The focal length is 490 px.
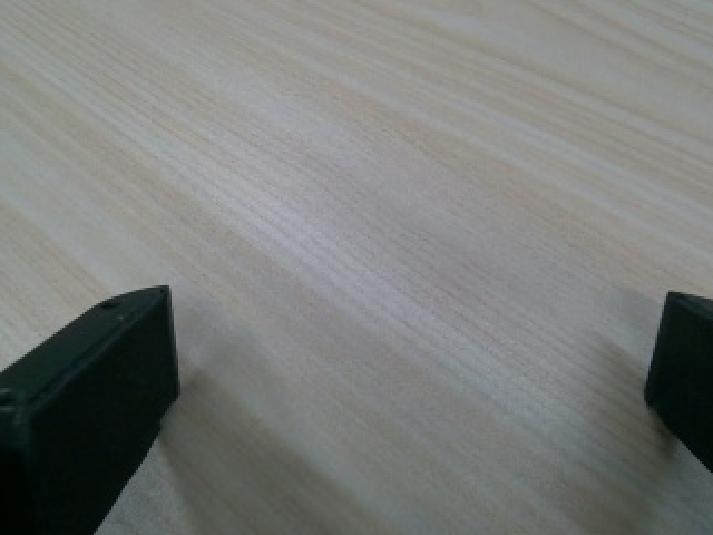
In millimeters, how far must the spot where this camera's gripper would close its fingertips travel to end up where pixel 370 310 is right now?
9

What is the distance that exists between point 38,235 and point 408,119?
97 mm

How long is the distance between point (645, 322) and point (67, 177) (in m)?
0.143

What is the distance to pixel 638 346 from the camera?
0.339ft

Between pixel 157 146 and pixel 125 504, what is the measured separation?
86 mm

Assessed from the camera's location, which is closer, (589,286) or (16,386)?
(16,386)

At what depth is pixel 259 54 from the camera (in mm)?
142

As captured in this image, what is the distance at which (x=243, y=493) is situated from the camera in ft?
0.301

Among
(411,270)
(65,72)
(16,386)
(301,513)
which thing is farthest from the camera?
(65,72)

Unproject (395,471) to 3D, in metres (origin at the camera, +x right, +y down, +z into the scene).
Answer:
(0.008, 0.039, 0.093)

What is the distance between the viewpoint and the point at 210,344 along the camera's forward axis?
105mm

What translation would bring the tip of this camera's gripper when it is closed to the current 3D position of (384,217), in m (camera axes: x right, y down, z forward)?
(-0.003, -0.021, 0.005)

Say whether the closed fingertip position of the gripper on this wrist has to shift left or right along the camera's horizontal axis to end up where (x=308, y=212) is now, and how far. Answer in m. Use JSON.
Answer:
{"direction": "left", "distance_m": 0.022}

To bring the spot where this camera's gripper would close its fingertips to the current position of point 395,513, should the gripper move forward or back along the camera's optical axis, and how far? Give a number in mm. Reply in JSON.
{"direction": "back", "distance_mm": 22}

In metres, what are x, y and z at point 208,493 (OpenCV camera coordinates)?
(-0.028, 0.043, 0.092)

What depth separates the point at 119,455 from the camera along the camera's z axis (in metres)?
0.065

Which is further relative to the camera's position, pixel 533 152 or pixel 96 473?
pixel 533 152

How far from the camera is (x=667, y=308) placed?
0.275 ft

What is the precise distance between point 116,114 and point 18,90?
0.104 ft

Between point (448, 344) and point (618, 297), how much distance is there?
0.133 feet

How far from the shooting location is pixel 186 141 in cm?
12.8

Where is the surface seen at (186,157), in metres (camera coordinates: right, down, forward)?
(-0.044, -0.029, 0.126)

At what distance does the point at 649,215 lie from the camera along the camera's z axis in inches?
4.61

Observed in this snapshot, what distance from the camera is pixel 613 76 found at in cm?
13.7

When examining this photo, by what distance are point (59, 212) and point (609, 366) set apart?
13.3 centimetres

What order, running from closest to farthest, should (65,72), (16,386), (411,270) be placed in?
1. (16,386)
2. (411,270)
3. (65,72)
